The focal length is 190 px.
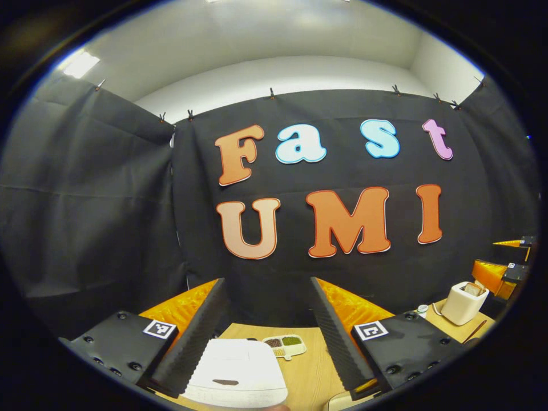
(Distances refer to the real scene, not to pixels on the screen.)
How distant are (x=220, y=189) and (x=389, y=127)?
3.124 ft

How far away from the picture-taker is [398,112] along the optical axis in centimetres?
70.7

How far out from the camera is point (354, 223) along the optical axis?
2.205 feet

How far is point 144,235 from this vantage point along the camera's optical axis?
713mm

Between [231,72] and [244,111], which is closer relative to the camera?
[244,111]

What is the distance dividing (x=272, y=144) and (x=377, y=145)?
0.512m

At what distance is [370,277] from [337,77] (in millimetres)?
1629

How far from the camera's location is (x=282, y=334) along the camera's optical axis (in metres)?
0.606

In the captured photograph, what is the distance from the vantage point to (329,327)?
0.084 m

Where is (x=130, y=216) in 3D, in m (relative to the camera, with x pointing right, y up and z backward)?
(-0.657, -0.053, -0.647)

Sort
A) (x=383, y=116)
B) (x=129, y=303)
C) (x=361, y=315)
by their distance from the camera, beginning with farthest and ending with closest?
(x=383, y=116) → (x=129, y=303) → (x=361, y=315)

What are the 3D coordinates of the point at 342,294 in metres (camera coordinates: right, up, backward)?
(0.050, -0.073, -0.111)

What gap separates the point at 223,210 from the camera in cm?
90.6

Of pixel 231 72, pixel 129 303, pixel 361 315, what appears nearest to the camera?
pixel 361 315

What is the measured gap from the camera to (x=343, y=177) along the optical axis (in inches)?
28.45

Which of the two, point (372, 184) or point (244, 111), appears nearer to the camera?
point (372, 184)

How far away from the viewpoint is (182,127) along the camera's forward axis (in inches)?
42.86

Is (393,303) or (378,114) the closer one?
(393,303)

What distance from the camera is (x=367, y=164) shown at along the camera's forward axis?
27.62 inches

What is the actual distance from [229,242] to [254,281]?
246 mm

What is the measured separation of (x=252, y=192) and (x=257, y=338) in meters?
0.754

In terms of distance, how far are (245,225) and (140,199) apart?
1.826 ft

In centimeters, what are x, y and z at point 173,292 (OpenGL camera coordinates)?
(-55.7, -55.3, -79.6)
